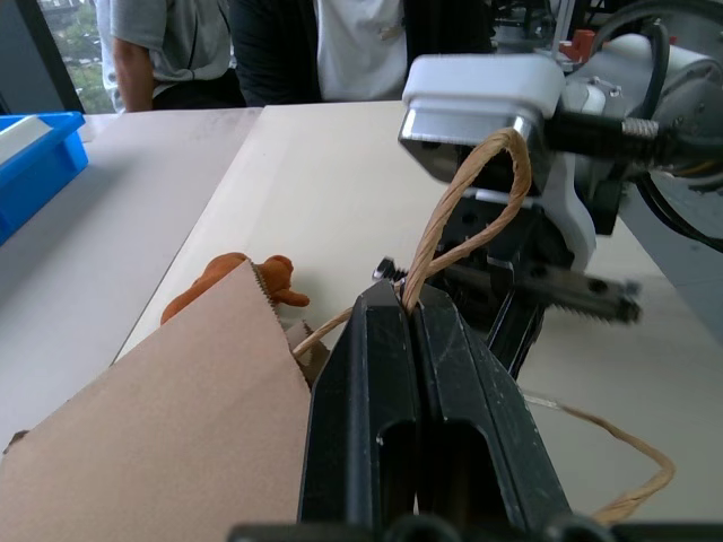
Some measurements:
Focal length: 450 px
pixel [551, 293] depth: 5.7 in
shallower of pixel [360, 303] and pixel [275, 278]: pixel [360, 303]
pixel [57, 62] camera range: 39.1 in
